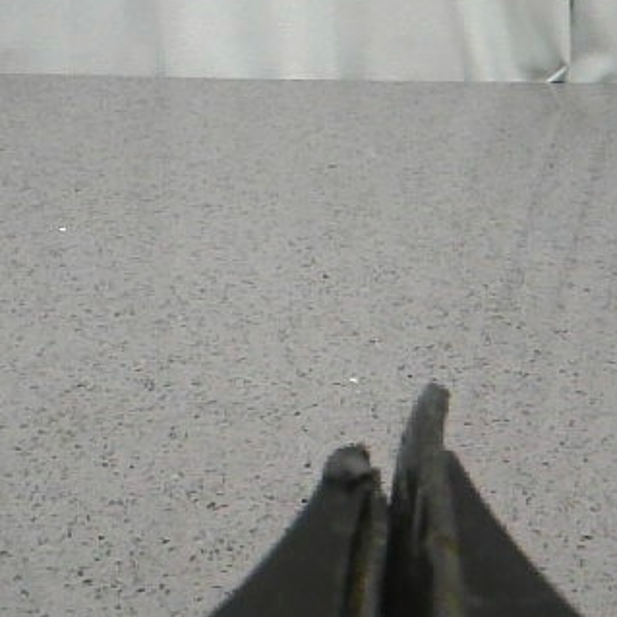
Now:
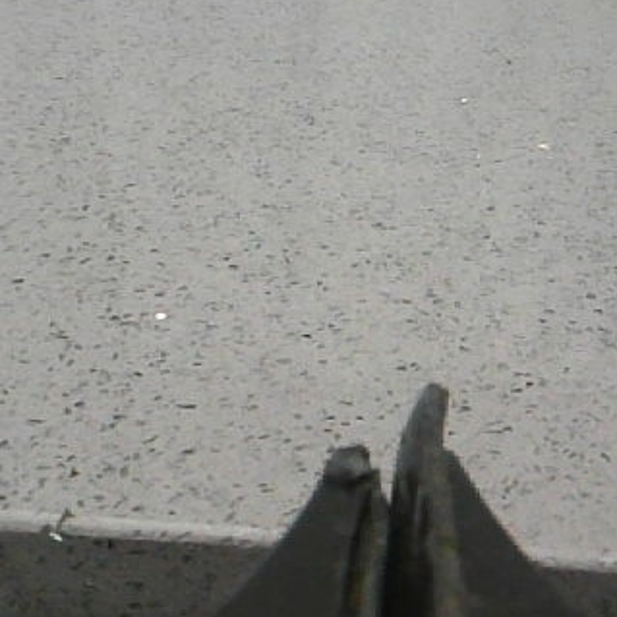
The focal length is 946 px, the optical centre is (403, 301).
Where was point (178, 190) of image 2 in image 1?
[33, 493]
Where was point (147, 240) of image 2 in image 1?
[8, 561]
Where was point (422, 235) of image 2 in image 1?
[247, 506]
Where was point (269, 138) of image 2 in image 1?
[112, 411]
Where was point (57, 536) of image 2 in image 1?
out of view
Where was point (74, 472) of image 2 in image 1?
out of view
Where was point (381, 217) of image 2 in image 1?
[212, 491]
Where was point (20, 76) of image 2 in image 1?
out of view
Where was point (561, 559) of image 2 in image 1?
out of view
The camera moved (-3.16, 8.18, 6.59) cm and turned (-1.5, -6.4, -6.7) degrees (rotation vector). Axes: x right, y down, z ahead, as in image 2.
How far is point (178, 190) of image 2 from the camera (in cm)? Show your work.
Same point in image 1: (33, 493)
Lens distortion: small
Without the rotation = (33, 493) rotated by (1.5, 6.4, 6.7) degrees = (134, 424)
Disparity in y = 424 − 190 = 234 px
Pixels from centre = 424 − 301 = 123 px
Depth = (focal length × move down − pixels from centre × move ahead) / disparity = (946 × 8.18 − 123 × 6.59) / 234 = (7738.28 − 810.57) / 234 = 6927.71 / 234 = 29.6 cm
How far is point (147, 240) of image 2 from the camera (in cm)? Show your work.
Same point in image 1: (8, 561)
Lens distortion: small
Without the rotation = (8, 561) rotated by (1.5, 6.4, 6.7) degrees = (104, 485)
Disparity in y = 485 − 240 = 245 px
Pixels from centre = 485 − 301 = 184 px
Depth = (focal length × move down − pixels from centre × move ahead) / disparity = (946 × 8.18 − 184 × 6.59) / 245 = (7738.28 − 1212.56) / 245 = 6525.72 / 245 = 26.6 cm
